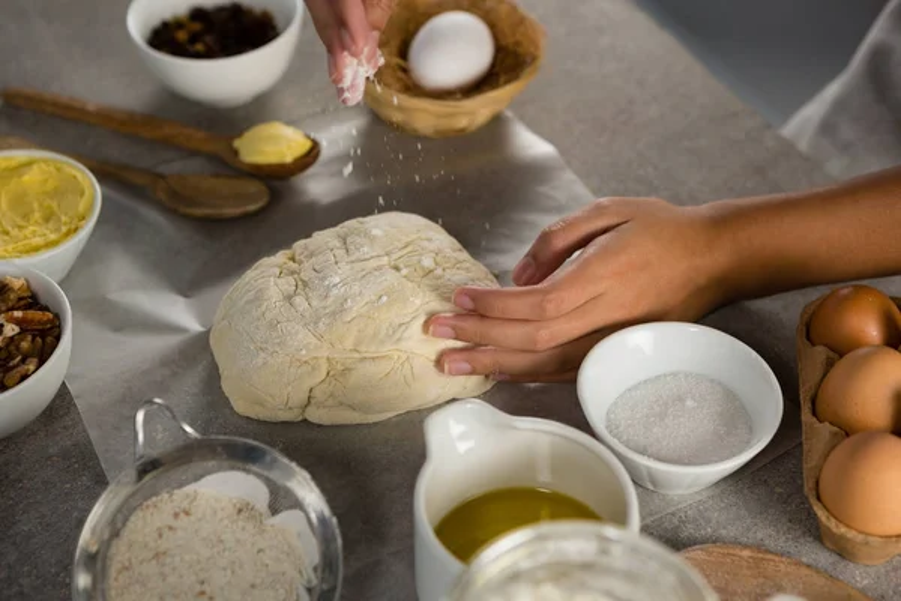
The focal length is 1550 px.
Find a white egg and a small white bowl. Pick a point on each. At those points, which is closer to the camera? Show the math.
White egg: at (451, 51), depth ≈ 91.3 cm
Small white bowl: at (670, 358), depth ≈ 78.3 cm
Compare the depths: 78.3 < 91.3
Closer to the camera: small white bowl
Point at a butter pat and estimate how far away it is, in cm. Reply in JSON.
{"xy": [272, 144], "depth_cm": 92.7}
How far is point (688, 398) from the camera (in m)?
0.769
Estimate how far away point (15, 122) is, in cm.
98.3
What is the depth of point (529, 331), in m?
0.778
